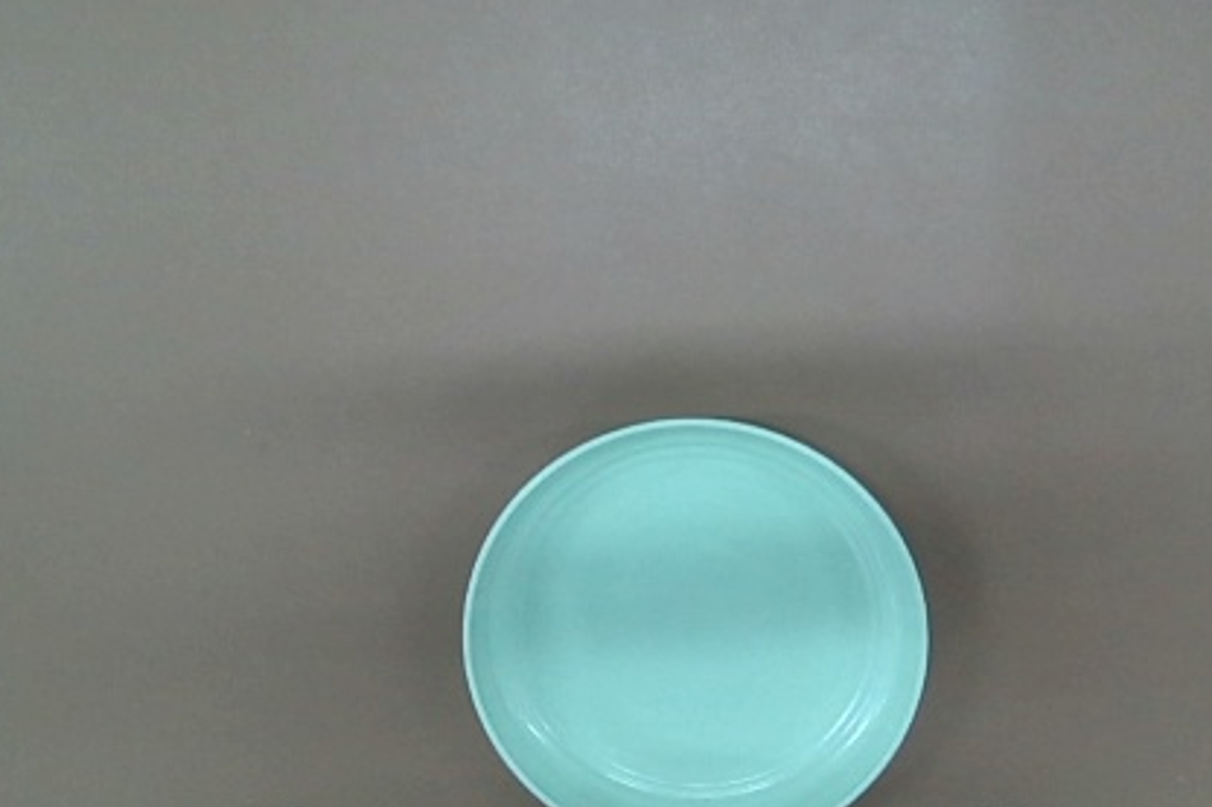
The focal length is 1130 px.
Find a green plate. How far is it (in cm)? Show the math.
Pixel: (694, 607)
Opposite edges: (464, 638), (925, 638)
Size in the image = 925 - 464 = 461 px
Physical size: about 19.5 cm
Distance = focal length * physical size / size in the image = 1130 * 19.5 / 461 = 47.8 cm
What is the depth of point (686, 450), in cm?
48.1
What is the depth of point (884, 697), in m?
0.49
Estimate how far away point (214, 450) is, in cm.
49.2
